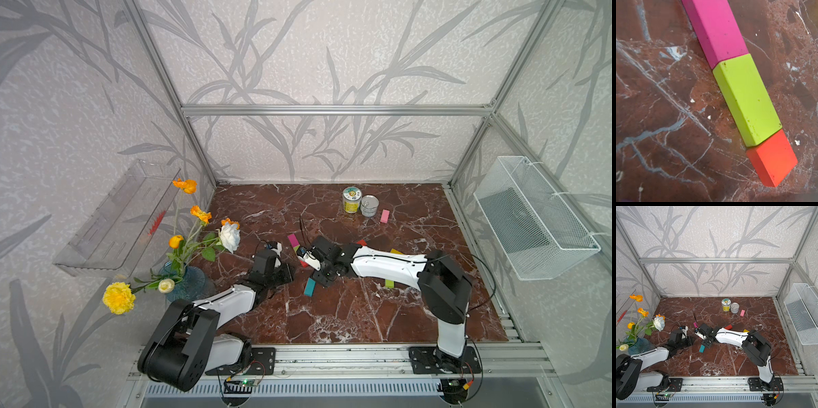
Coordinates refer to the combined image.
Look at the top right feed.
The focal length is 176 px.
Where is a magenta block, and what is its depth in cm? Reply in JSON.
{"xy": [711, 16], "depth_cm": 12.2}
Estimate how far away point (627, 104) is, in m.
0.101
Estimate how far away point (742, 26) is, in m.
0.154
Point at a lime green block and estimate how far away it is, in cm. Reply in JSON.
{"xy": [746, 101], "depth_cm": 12.5}
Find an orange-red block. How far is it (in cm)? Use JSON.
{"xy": [772, 159], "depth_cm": 12.8}
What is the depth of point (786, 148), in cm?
13.6
